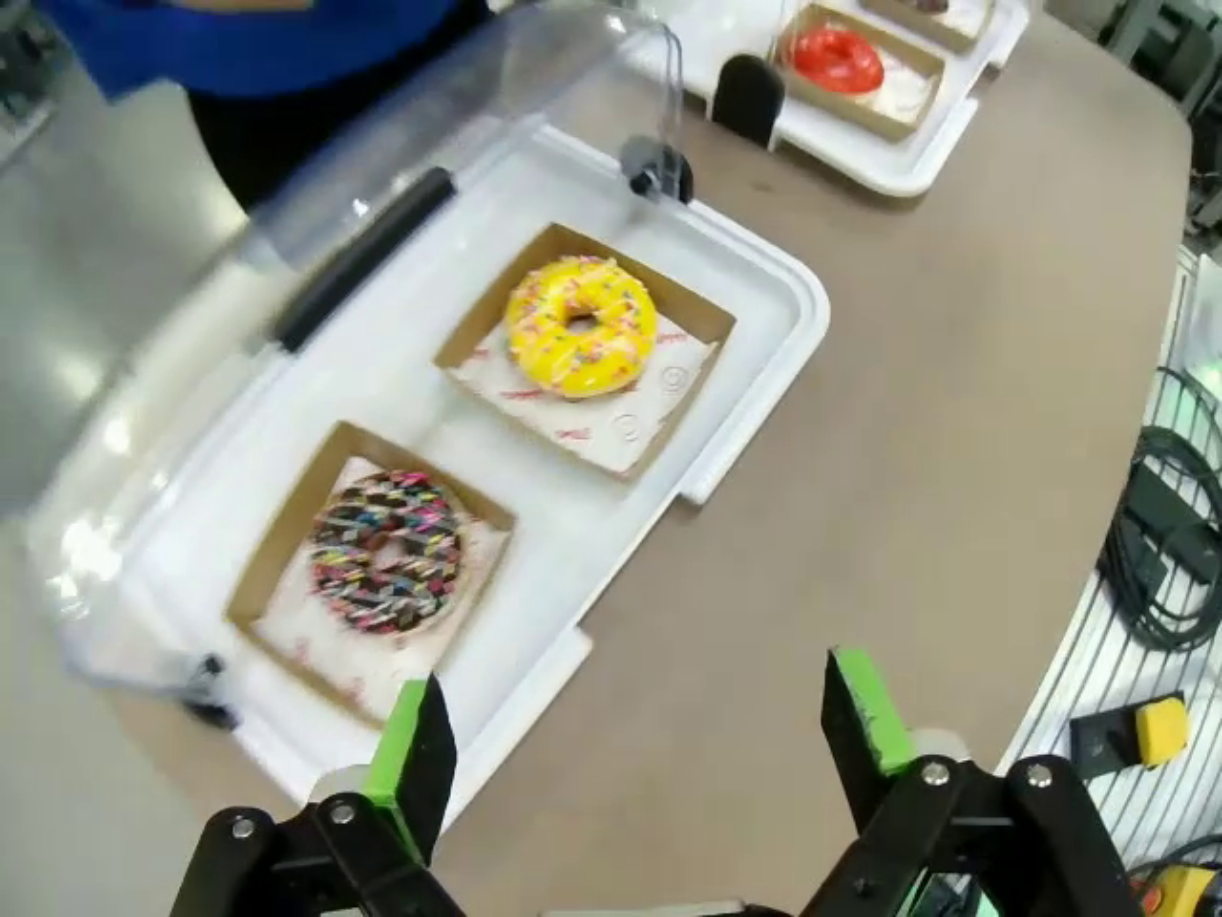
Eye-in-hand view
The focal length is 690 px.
Q1. Which has less clearance from the photo's top edge, the sprinkled donut at pixel (396, 514) or the red donut at pixel (833, 58)?
A) the sprinkled donut
B) the red donut
A1. B

Q2. Tallying items from right to left across the image, does the sprinkled donut at pixel (396, 514) get tallied before the red donut at pixel (833, 58)?
A) no
B) yes
A2. A

Q3. If the picture were reflected across its vertical centre line, is the red donut at pixel (833, 58) then to the left or right of the yellow donut at pixel (575, 363)?
A) left
B) right
A3. A

